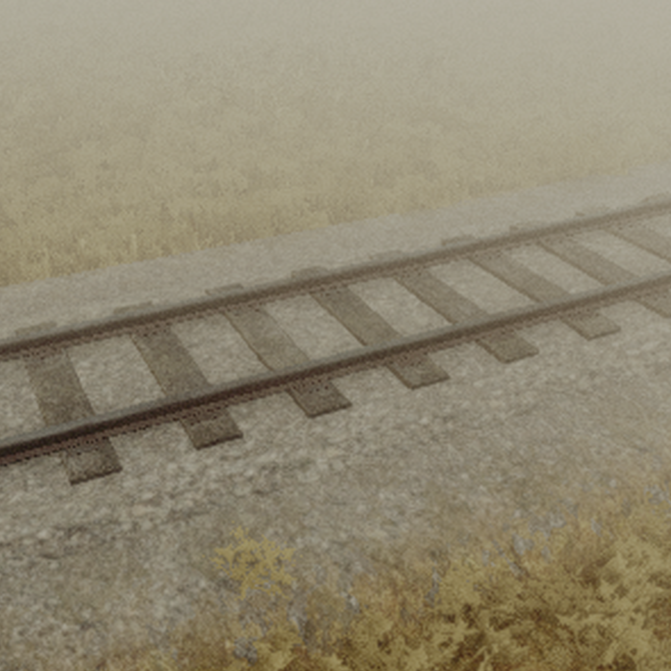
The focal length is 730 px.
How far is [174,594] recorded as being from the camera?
194 inches

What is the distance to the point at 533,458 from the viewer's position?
21.5 feet

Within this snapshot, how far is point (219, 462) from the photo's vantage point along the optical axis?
5925 mm

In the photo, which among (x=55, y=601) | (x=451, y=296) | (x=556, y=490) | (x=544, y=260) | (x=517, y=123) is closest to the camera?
(x=55, y=601)

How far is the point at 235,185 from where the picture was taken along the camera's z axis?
12.4 m

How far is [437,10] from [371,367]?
21.7m

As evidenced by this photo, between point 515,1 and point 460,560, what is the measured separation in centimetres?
2449

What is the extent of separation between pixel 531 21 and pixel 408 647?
22.4 metres

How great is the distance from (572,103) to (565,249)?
815cm

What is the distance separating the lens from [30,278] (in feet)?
29.6

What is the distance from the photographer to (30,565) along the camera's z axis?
4.96 metres

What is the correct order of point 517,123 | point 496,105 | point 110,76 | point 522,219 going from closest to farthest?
point 522,219 → point 517,123 → point 496,105 → point 110,76

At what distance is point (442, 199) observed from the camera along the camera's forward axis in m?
11.7

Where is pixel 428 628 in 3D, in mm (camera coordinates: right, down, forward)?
(664, 2147, 5267)

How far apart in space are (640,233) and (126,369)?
6956mm

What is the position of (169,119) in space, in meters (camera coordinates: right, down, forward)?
(-3.26, -4.12, 14.20)

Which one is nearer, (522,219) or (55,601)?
(55,601)

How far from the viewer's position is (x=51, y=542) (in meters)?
5.10

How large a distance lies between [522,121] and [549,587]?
11.6 m

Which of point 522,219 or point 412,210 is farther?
point 412,210

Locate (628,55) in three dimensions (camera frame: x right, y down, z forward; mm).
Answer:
(6811, -6558, 19564)

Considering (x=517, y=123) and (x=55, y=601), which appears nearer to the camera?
(x=55, y=601)

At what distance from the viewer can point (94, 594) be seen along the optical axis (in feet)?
15.8
